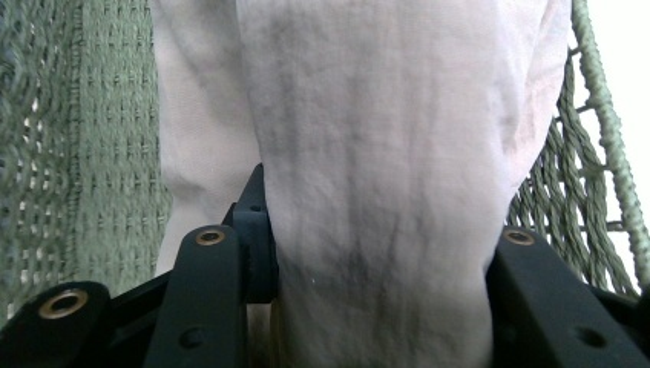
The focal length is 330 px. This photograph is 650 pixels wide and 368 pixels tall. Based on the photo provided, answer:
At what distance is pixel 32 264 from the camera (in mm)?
166

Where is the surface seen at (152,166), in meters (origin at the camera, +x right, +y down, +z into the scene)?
(-0.111, -0.012, 0.213)

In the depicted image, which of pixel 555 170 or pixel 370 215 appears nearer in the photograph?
pixel 370 215

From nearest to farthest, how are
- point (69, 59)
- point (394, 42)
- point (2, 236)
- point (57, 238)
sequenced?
point (394, 42), point (2, 236), point (57, 238), point (69, 59)

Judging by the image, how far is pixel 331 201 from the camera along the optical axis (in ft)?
0.225

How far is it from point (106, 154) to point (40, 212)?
0.168ft

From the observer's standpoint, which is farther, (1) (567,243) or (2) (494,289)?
(1) (567,243)

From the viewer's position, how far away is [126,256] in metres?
0.200

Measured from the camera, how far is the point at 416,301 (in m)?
0.065

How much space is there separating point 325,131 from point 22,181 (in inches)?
6.95

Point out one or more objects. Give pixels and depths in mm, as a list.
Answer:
- cloth (376, 190): 65 mm

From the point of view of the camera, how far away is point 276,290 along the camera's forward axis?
8.3 cm

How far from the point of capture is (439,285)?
6.4 cm

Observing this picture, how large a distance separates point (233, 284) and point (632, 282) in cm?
14.9

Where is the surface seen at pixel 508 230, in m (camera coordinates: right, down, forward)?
(0.043, 0.011, 0.077)

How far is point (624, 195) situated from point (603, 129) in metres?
0.027

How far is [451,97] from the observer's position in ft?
0.201

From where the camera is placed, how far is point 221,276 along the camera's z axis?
0.209 ft
